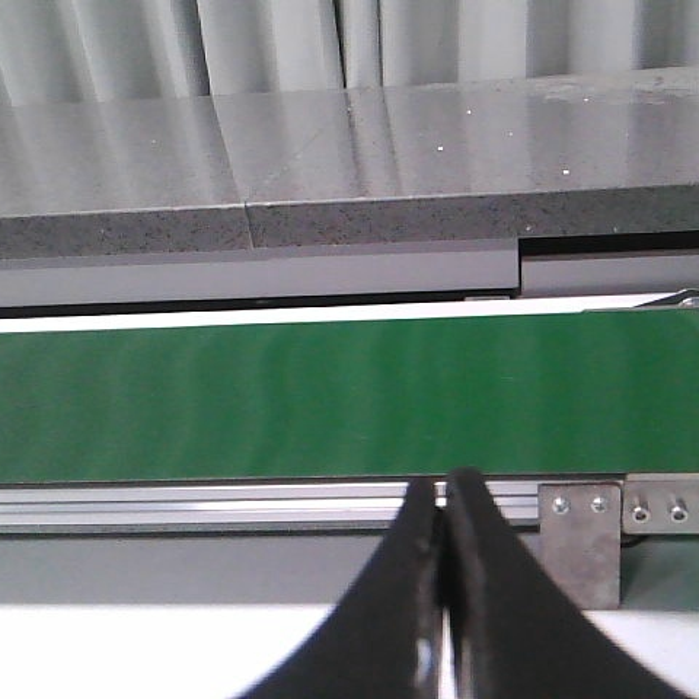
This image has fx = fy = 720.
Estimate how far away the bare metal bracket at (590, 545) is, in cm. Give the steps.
Actual size ≈ 3.3 cm
Endpoints: (540, 545), (619, 545)
Apparent size = 619 - 540 = 79 px
Depth = focal length · actual size / apparent size = 720 · 3.3 / 79 = 30.1 cm
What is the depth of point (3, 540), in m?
0.386
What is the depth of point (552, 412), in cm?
33.6
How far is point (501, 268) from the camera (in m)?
0.609
